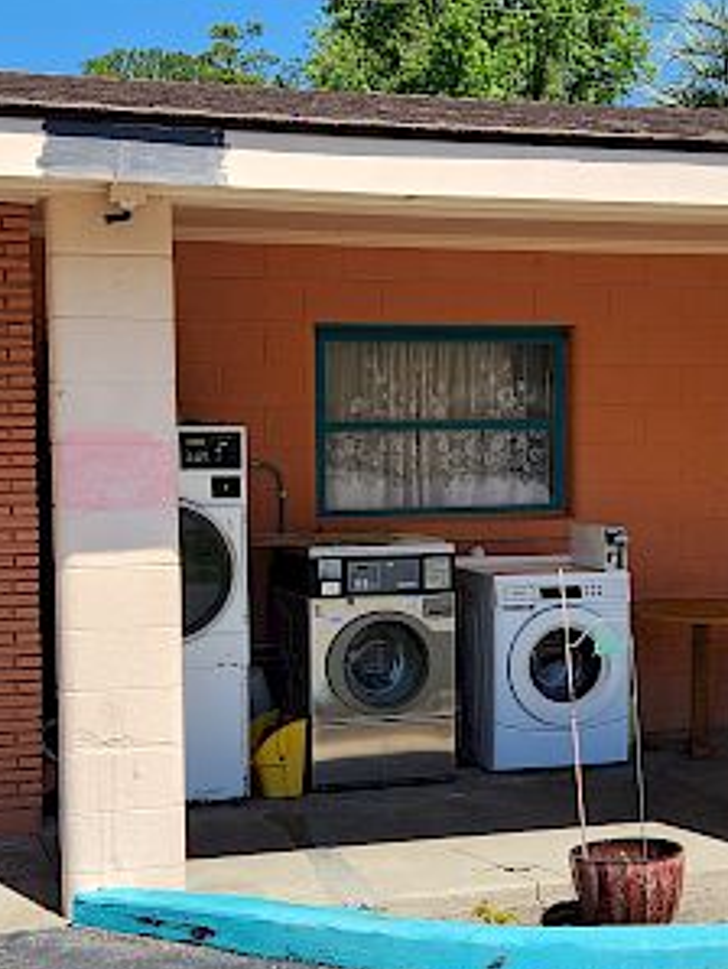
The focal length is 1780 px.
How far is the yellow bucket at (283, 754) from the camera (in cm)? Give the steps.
Opposite edges: (284, 721), (283, 800)
Real size ≈ 39.1 cm
Size in pixels = √((284 - 283)² + (800 - 721)²) = 79 px
Depth = focal length × real size / size in pixels = 1780 × 39.1 / 79 = 881.0 cm
